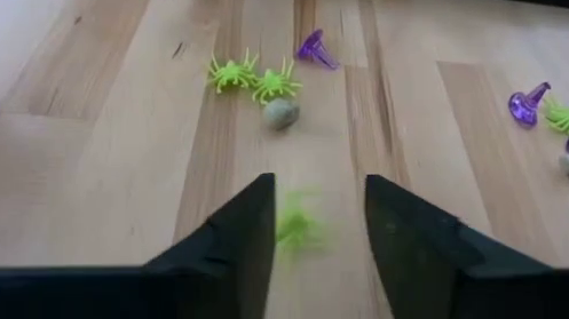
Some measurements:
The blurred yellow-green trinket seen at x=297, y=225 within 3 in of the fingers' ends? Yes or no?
yes
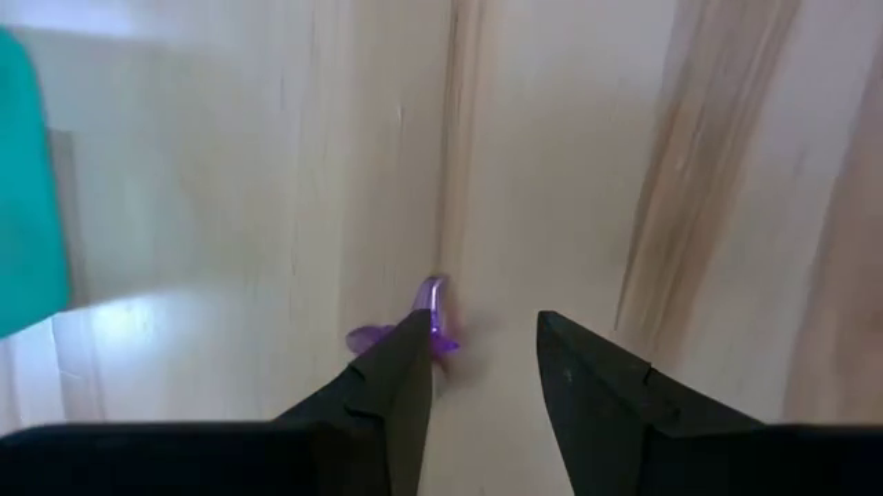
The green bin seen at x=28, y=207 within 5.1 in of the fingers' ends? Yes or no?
no
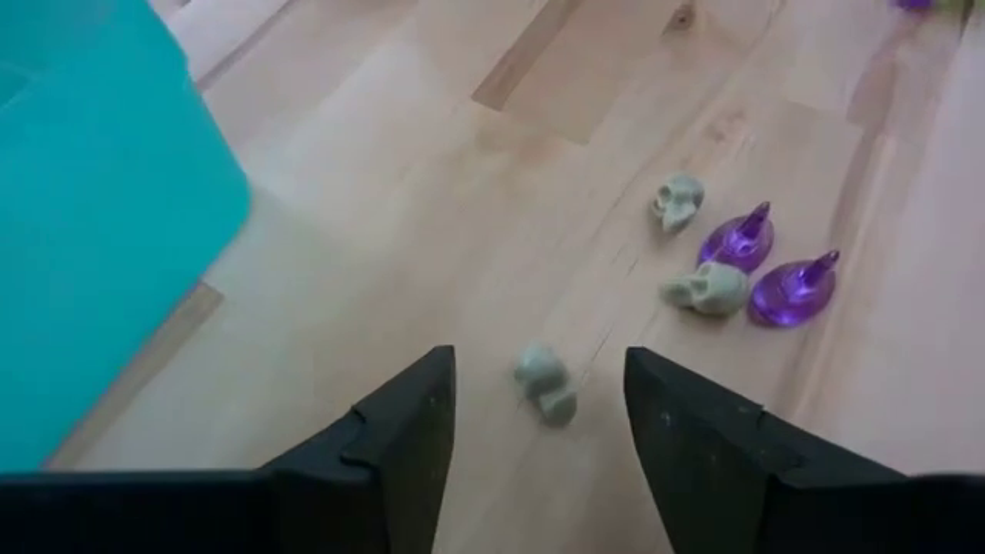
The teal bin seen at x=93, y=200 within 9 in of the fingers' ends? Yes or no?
yes
